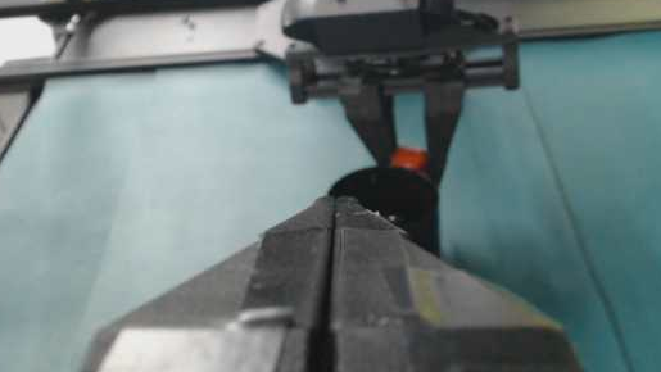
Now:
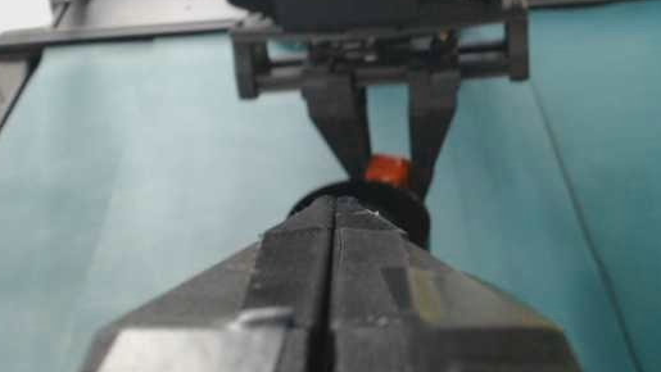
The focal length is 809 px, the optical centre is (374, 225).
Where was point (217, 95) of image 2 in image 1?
[218, 125]
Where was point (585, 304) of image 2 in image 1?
[590, 337]
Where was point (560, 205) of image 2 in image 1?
[563, 237]
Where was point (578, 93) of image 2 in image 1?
[579, 123]
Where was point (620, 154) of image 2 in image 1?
[622, 185]
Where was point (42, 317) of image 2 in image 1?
[41, 349]
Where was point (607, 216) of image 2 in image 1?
[610, 247]
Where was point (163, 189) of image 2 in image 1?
[164, 220]
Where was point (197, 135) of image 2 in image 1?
[198, 166]
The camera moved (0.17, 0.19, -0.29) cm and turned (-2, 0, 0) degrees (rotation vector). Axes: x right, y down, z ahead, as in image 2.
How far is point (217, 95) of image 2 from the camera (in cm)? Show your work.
Match in image 1: (218, 125)
Lens distortion: small
Without the rotation = (218, 125) rotated by (2, 0, 0) degrees = (217, 96)
Parallax in y = 96 − 95 = 1 px, too small to triangulate
Depth by eye ≈ 70.8 cm
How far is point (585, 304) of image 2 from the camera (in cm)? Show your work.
Match in image 1: (590, 337)
Lens distortion: small
Without the rotation = (590, 337) rotated by (2, 0, 0) degrees = (589, 308)
Parallax in x = 589 − 585 = 4 px, too small to triangulate
Depth by eye ≈ 48.7 cm
